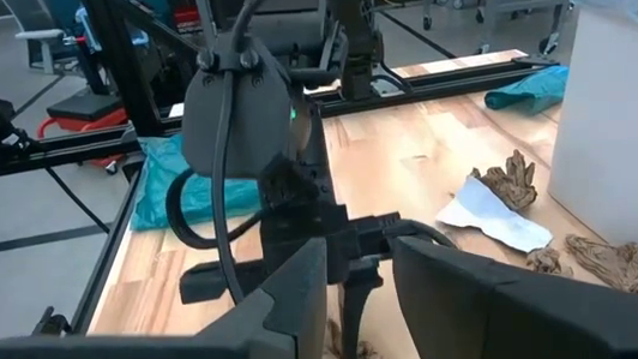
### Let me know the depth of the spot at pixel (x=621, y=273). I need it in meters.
Approximately 0.33 m

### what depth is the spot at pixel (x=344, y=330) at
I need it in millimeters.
Approximately 282 mm

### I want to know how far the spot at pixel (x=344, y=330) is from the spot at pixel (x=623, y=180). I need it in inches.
Approximately 11 in

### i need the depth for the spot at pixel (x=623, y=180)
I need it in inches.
Approximately 14 in

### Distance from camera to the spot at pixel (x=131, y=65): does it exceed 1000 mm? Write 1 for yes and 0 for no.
0

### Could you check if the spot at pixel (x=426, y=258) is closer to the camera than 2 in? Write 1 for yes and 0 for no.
0

